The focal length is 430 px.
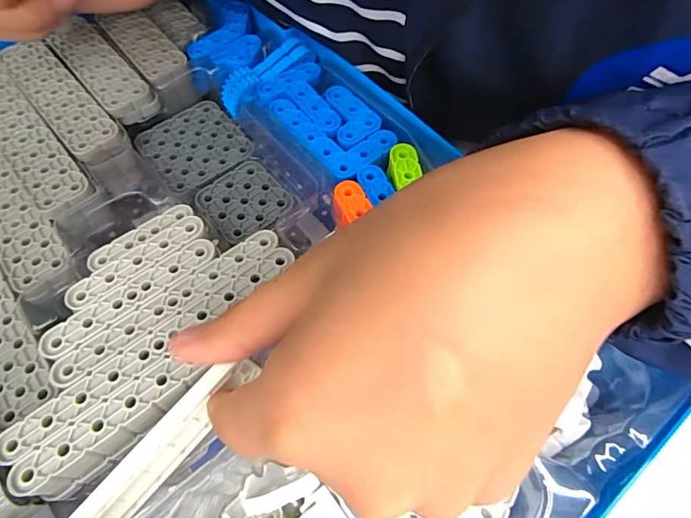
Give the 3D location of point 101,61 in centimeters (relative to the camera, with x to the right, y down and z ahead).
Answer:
(-13.5, -11.0, 23.6)

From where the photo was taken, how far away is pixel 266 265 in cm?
17.9

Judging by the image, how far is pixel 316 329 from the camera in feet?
0.302

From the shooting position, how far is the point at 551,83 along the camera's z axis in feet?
0.586

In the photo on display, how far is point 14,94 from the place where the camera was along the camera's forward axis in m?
0.223

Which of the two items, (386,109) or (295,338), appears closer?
(295,338)

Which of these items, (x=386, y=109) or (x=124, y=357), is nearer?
(x=124, y=357)

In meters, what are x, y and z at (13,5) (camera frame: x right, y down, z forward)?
(-0.144, -0.110, 0.183)

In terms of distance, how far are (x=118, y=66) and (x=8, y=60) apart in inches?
2.47

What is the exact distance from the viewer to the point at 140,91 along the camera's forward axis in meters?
0.225

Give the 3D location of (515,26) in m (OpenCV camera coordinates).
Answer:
(0.064, -0.087, 0.166)

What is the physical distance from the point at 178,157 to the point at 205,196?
3.5 cm

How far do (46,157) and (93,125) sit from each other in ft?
0.089

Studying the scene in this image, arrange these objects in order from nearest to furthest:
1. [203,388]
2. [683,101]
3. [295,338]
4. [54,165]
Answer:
[295,338] < [683,101] < [203,388] < [54,165]

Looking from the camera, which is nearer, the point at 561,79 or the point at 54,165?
the point at 561,79

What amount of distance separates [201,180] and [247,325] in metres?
0.118

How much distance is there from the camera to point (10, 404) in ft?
0.517

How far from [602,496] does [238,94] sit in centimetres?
23.3

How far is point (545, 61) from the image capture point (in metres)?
0.172

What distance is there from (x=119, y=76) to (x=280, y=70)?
8.6cm

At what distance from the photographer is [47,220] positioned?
0.635 feet

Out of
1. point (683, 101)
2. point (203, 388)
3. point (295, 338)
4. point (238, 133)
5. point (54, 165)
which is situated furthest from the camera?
point (238, 133)

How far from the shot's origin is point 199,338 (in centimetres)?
13.6
